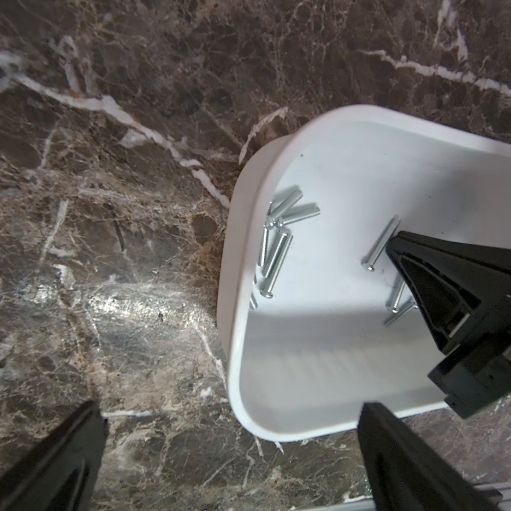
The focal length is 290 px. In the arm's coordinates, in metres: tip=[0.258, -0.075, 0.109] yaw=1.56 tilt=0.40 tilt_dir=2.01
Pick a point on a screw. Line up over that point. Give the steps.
Screw: at (279, 256)
Spot straight below the gripper: (177, 294)
Gap right in the picture ≈ 0.070 m
Gap up in the picture ≈ 0.018 m
Picture right, in the arm's axes = (cos(yaw), sin(yaw)) = (cos(1.56), sin(1.56)) = (0.011, 1.000)
Picture up, in the arm's axes = (-sin(yaw), cos(yaw)) = (-1.000, 0.011)
Move = gap right · picture right + gap up · picture up = 0.070 · (0.011, 1.000) + 0.018 · (-1.000, 0.011) = (-0.017, 0.070) m
Goal = tip + move = (0.258, -0.075) + (-0.017, 0.070) = (0.241, -0.005) m
Length of the move = √((-0.017)² + 0.070²) = 0.072 m
Lined up before the move (within 0.02 m)? 0.072 ≥ 0.02, so no
